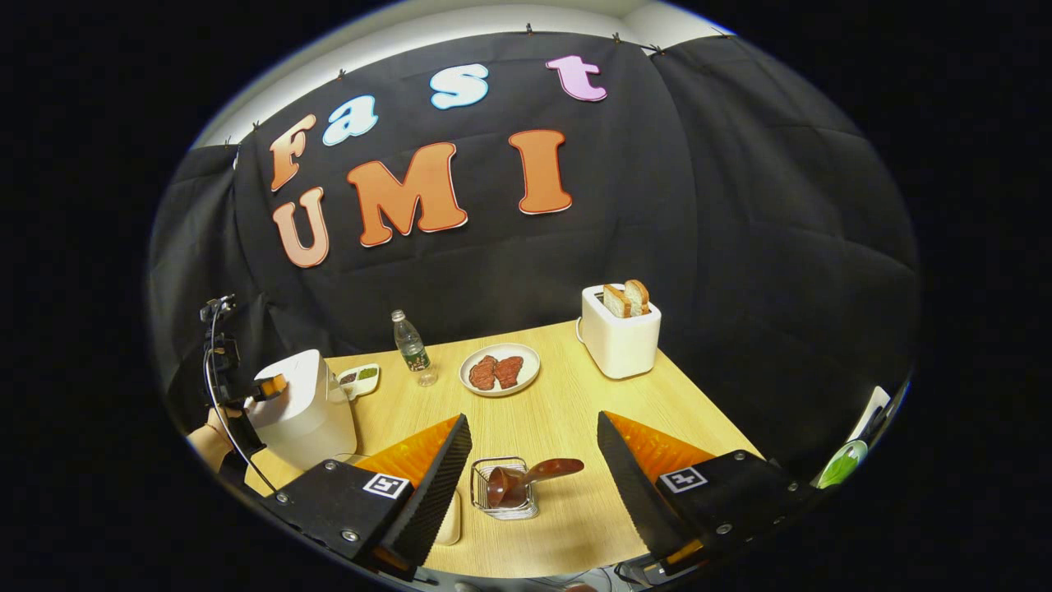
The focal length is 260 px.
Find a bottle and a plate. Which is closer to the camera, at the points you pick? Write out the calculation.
Bottle: pixel (407, 338), depth ≈ 57.0 cm
Plate: pixel (502, 350), depth ≈ 69.3 cm
Depths: 57.0 < 69.3
Answer: bottle
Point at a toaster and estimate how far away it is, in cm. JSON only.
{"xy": [619, 339], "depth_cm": 46.7}
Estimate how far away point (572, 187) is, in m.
0.72
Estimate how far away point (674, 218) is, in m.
0.77
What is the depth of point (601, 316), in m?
0.50
